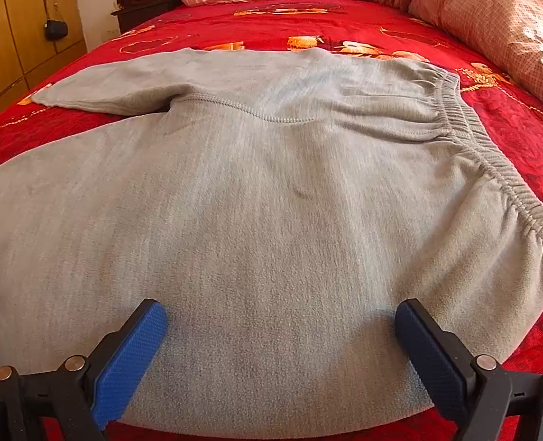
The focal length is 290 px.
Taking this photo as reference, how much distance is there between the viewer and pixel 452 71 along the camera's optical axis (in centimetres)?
30.5

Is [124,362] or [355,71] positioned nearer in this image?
[124,362]

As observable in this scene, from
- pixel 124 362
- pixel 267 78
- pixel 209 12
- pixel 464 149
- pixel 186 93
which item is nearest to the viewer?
pixel 124 362

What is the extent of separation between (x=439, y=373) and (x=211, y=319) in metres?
0.083

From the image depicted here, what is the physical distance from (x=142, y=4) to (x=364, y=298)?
2.030 m

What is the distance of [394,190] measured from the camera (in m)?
0.141

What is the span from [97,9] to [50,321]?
8.920 feet

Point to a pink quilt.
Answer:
(518, 24)

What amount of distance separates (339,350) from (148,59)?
414 millimetres

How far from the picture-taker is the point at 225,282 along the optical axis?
0.115 metres

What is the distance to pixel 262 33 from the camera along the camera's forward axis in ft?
1.506

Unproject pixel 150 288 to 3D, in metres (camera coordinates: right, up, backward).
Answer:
(-0.052, -0.029, -0.115)

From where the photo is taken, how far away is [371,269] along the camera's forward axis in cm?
11.3

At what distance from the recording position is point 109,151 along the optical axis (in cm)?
17.6

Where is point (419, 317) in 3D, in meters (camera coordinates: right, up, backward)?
(0.049, -0.033, -0.085)

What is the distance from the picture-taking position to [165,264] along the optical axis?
0.121 metres

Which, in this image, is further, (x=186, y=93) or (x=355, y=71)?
(x=355, y=71)

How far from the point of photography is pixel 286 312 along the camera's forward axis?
107 millimetres
